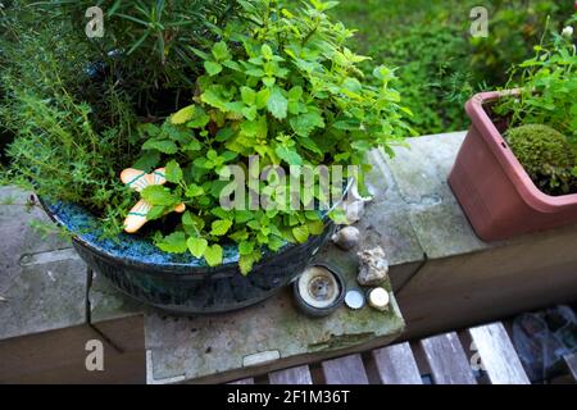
Prompt: narrower than 60 mm, the ceramic butterfly ornament?
Response: No

Prompt: narrower than 100 mm, the small stone located at [372, 267]?
Response: Yes

Prompt: Need depth of the wooden slat bench from the camera.
Response: About 1241 mm

